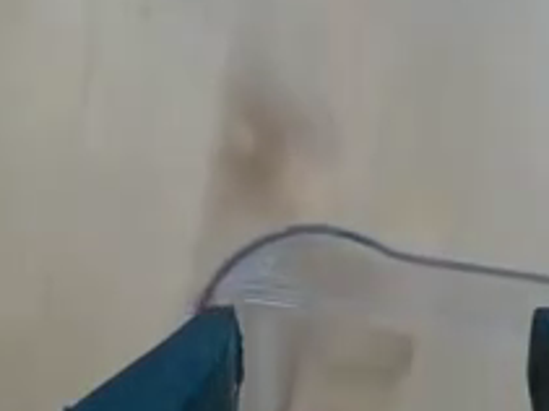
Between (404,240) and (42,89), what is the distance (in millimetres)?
143

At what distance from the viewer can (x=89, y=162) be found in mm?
290

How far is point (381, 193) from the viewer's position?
32.0 centimetres

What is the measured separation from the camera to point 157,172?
0.30m

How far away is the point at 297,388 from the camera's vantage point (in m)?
0.30

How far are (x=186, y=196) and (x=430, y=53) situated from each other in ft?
0.38

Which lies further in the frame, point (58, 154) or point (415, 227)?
point (415, 227)

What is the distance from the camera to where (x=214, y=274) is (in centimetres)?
29.8

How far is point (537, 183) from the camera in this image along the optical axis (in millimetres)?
341

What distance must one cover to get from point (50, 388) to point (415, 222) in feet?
0.48

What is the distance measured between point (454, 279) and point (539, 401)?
23.8 cm

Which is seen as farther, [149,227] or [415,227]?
[415,227]

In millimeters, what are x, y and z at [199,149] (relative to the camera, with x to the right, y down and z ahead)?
(-27, -20, 302)

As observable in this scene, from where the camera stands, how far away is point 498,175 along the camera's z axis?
33.6cm

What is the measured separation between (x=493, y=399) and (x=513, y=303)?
39 mm

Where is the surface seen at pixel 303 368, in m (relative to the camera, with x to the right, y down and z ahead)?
(0.011, 0.059, 0.303)

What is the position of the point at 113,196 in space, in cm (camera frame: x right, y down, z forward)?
(-5.5, -0.3, 29.1)

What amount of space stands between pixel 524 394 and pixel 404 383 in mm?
224

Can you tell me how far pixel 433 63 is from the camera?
13.16 inches

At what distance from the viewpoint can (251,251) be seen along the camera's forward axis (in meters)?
0.30
